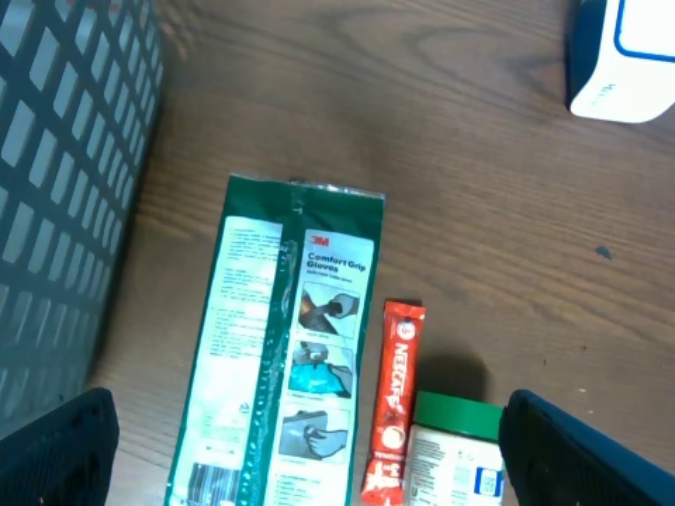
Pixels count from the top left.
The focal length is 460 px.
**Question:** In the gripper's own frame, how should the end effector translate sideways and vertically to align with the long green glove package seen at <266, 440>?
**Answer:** 2.9 cm to the left and 20.5 cm down.

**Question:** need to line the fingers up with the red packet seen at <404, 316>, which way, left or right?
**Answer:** right

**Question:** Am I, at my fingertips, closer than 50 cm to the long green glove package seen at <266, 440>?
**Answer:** Yes.

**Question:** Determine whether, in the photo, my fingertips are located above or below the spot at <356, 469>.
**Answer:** Above.

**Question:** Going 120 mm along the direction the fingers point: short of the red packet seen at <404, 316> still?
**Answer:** Yes.

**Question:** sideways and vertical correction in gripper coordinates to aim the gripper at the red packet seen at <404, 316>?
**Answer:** 8.2 cm to the right and 14.2 cm down.

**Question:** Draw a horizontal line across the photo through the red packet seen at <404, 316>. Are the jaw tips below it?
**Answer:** Yes.

